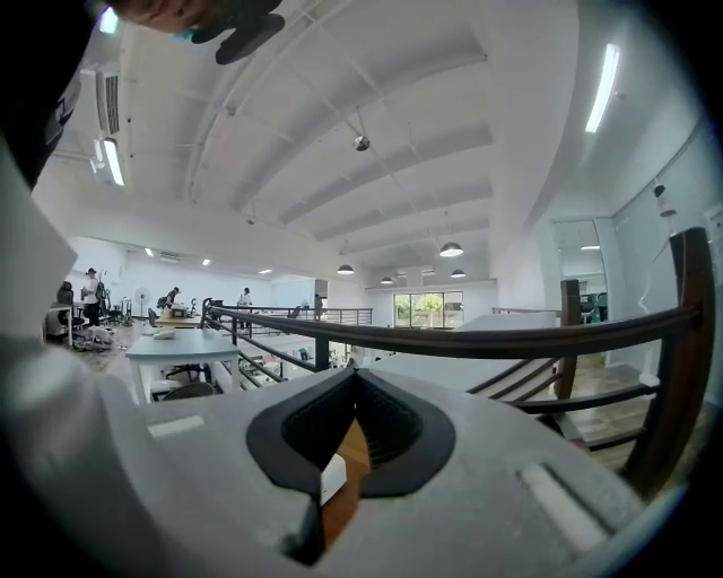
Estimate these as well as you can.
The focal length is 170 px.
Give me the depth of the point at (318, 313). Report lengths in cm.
Its depth is about 535.5 centimetres.

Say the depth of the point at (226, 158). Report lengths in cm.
Roughly 212.6 centimetres from the viewpoint.

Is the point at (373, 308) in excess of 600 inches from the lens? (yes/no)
no

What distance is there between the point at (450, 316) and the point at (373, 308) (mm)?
Looks like 2699 millimetres.

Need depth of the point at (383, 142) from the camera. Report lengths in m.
It's about 2.295 metres away.

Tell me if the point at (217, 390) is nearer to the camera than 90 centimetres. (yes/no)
no

